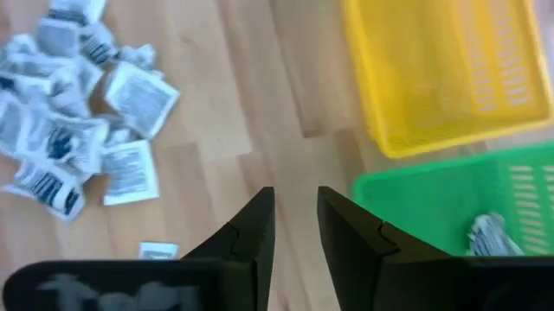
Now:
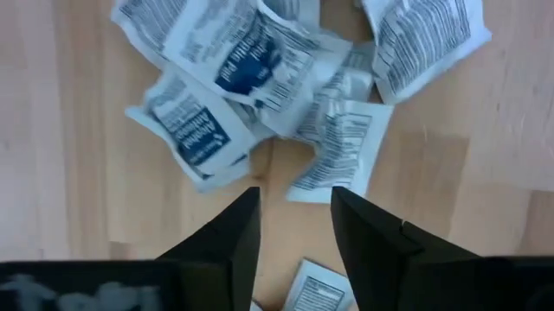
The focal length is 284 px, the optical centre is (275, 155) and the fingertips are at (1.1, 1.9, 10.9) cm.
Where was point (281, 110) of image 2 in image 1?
[88, 160]
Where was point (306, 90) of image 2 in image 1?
[95, 146]
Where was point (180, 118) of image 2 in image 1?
[35, 182]
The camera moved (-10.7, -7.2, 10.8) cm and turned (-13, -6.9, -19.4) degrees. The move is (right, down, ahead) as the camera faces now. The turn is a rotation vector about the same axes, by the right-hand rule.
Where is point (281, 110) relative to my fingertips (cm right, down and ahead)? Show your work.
In image 1: (88, 160)
Lens distortion: small
Without the rotation = (88, 160) rotated by (13, 6.9, 19.4) degrees = (145, 42)
Shift in x = 145 - 281 = -136 px
Pixels from centre = 145 - 275 = -130 px
Depth = (focal length · move right - pixels from centre · move ahead) / shift = (284 · (-10.7) - (-130) · 10.8) / (-136) = (-3038.8 - (-1404)) / (-136) = -1634.8 / (-136) = 12.0 cm
Right of the camera = (x - centre x) · depth / focal length = (281 - 275) · 12.0 / 284 = 0.3 cm
Down from the camera = (y - centre y) · depth / focal length = (110 - 155) · 12.0 / 284 = -1.9 cm
From the fingertips = (right, down, depth) - fingertips = (0.3, -1.9, 12.0) - (1.1, 1.9, 10.9) = (-0.8, -3.8, 1.1) cm
Between the fingers? no
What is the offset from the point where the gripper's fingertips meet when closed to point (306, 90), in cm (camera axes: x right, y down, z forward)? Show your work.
In image 1: (95, 146)
Lens distortion: small
Without the rotation = (95, 146) rotated by (13, 6.9, 19.4) degrees = (154, 30)
Shift in x = 154 - 306 = -152 px
Pixels from centre = 154 - 275 = -121 px
Depth = (focal length · move right - pixels from centre · move ahead) / shift = (284 · (-10.7) - (-121) · 10.8) / (-152) = (-3038.8 - (-1306.8)) / (-152) = -1732 / (-152) = 11.4 cm
Right of the camera = (x - centre x) · depth / focal length = (306 - 275) · 11.4 / 284 = 1.2 cm
Down from the camera = (y - centre y) · depth / focal length = (90 - 155) · 11.4 / 284 = -2.6 cm
From the fingertips = (right, down, depth) - fingertips = (1.2, -2.6, 11.4) - (1.1, 1.9, 10.9) = (0.1, -4.5, 0.5) cm
Between the fingers? no
